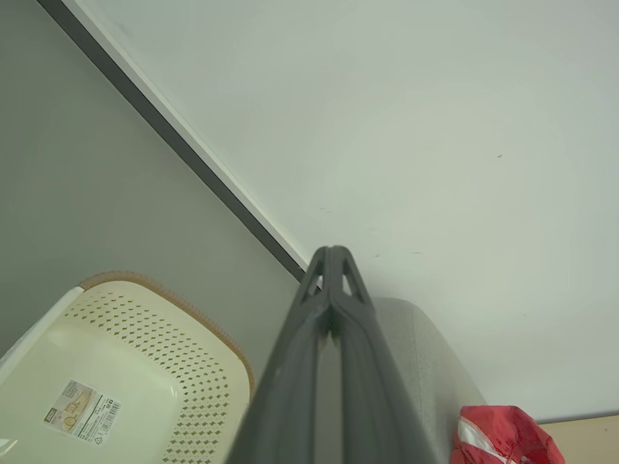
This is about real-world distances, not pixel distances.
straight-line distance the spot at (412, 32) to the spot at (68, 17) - 56.9 cm
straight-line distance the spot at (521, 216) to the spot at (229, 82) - 65.1 cm
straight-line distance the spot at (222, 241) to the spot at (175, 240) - 12.5 cm
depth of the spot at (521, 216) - 65.0 cm
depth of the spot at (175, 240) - 63.9 cm
